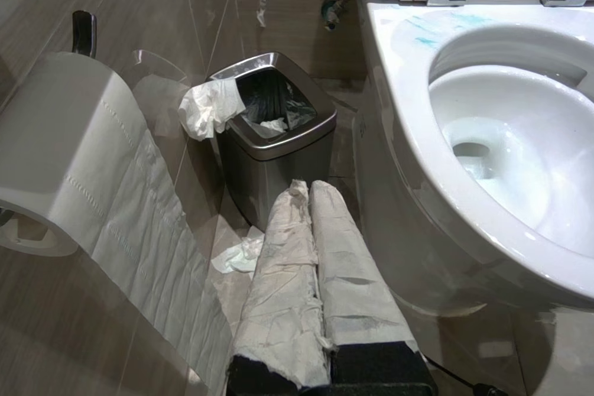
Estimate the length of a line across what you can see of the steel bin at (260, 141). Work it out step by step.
True size ≈ 22.1 cm
Opposite edges: (219, 151), (336, 125)
Size in pixels = √((336 - 219)² + (151 - 125)²) = 120 px
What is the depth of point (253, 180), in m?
0.712
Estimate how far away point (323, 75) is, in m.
1.173
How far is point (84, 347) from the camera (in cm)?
38.0
